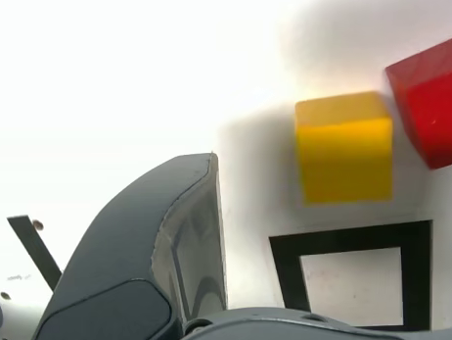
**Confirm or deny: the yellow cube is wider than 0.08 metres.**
No

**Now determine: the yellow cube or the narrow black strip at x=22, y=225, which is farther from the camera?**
The narrow black strip

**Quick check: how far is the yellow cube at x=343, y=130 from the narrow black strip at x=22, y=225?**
Around 0.241 metres

